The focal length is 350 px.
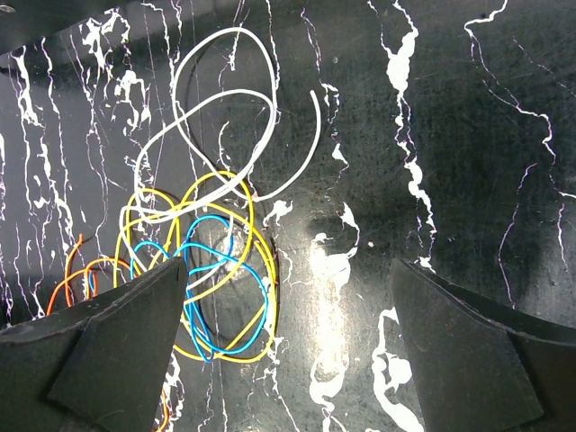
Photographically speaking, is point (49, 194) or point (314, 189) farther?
point (49, 194)

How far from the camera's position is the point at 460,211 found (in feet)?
0.543

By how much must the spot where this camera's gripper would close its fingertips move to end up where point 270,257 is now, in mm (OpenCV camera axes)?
(-11, 3, 58)

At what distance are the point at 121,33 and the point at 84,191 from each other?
0.410 ft

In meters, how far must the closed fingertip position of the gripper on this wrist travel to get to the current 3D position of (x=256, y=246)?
0.062

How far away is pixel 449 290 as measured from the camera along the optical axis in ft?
0.338

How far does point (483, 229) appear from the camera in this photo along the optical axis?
162 millimetres

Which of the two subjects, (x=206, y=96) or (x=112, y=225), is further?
(x=112, y=225)

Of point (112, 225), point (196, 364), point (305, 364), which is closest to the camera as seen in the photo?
point (305, 364)

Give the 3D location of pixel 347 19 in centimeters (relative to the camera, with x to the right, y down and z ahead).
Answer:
(2.9, -10.3, 18.0)

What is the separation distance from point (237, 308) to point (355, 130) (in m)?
0.132

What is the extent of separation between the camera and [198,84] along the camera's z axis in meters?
0.224

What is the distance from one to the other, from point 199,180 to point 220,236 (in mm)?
39

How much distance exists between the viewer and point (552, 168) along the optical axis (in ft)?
0.486

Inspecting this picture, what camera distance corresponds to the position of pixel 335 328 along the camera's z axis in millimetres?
200

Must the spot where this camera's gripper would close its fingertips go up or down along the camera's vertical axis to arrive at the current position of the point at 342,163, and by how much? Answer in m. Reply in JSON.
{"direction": "up", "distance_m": 0.049}

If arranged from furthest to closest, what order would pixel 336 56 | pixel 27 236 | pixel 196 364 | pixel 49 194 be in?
pixel 27 236 → pixel 49 194 → pixel 196 364 → pixel 336 56

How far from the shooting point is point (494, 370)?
0.240 ft

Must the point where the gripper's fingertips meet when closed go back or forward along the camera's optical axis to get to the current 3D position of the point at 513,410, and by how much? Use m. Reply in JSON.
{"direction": "back", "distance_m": 0.081}

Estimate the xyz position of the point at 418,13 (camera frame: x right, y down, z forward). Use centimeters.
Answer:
(6.0, -9.8, 16.5)

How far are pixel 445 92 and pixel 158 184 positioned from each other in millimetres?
189

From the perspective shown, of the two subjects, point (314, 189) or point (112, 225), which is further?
point (112, 225)

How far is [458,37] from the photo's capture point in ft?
0.520

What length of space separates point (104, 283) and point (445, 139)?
27.0 centimetres

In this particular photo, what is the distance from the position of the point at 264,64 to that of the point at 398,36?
0.075 metres

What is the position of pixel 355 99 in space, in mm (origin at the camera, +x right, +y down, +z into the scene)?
(33, -62, 182)

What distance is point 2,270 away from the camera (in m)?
0.356
